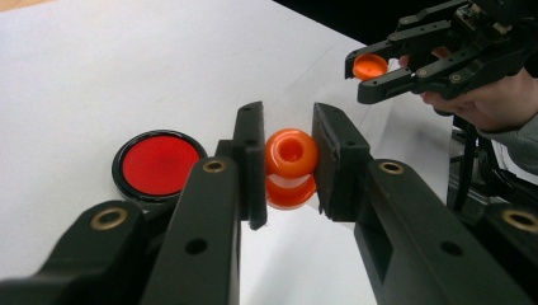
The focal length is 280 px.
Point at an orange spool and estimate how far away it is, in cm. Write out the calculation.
Pixel: (289, 146)
Edge pixels: (291, 128), (291, 209)
Apparent span = 209 − 128 = 81 px
Real span ≈ 3.0 cm
Depth = focal length × real span / apparent span = 280 × 3.0 / 81 = 10.4 cm
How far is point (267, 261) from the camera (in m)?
0.19
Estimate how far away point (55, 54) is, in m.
0.27
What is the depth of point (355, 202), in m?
0.09
